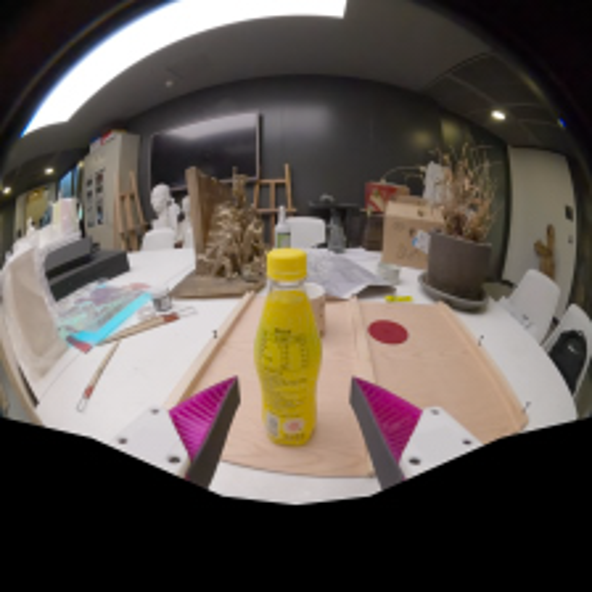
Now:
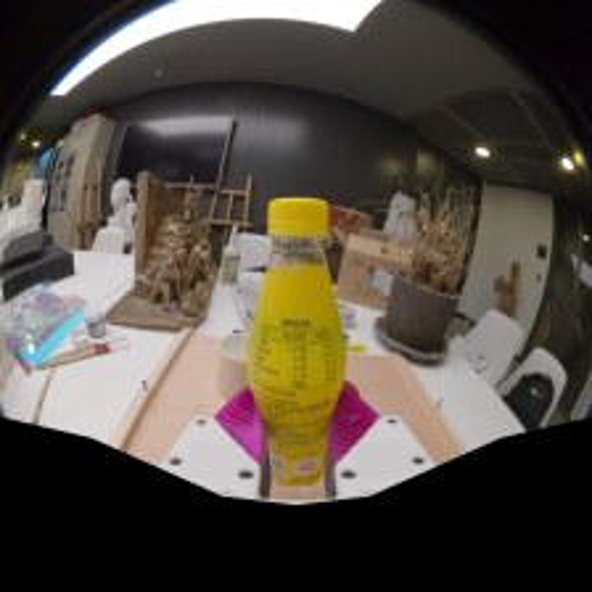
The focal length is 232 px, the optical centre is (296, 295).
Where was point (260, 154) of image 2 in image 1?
[292, 142]
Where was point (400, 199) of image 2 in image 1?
[433, 168]
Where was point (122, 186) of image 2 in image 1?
[162, 191]
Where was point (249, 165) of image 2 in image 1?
[284, 154]
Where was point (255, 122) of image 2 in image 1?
[279, 114]
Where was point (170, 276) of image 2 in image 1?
[230, 250]
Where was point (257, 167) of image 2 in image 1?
[292, 156]
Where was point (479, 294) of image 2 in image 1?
[522, 260]
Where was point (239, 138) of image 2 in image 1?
[268, 131]
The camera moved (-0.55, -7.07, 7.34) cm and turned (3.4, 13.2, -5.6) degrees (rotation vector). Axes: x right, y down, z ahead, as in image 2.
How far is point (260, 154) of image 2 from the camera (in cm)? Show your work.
Same point in image 1: (292, 142)
Lens distortion: too large to triangulate
Depth by eye ≈ 217.6 cm
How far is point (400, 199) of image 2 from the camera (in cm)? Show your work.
Same point in image 1: (433, 168)
Lens distortion: too large to triangulate
Depth by eye ≈ 210.6 cm
